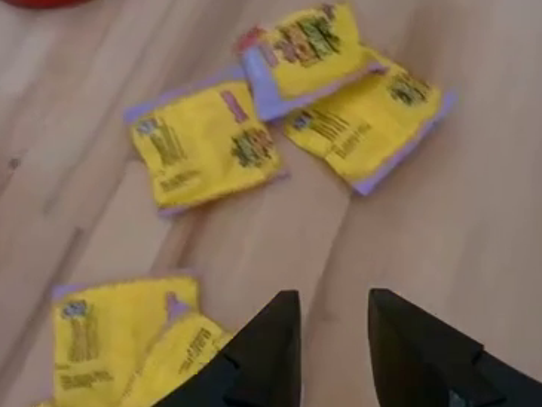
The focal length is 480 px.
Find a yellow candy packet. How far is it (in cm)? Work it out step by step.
Position in the image: (367, 124)
Edges: (326, 161), (407, 72)
Span in pixels = √((407 − 326)² + (161 − 72)²) = 120 px
True span ≈ 7.2 cm
Distance from the camera = focal length × true span ÷ span in pixels = 480 × 7.2 ÷ 120 = 28.8 cm
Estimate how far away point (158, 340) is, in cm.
24.7
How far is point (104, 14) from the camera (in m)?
0.335
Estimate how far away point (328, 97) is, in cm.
28.7
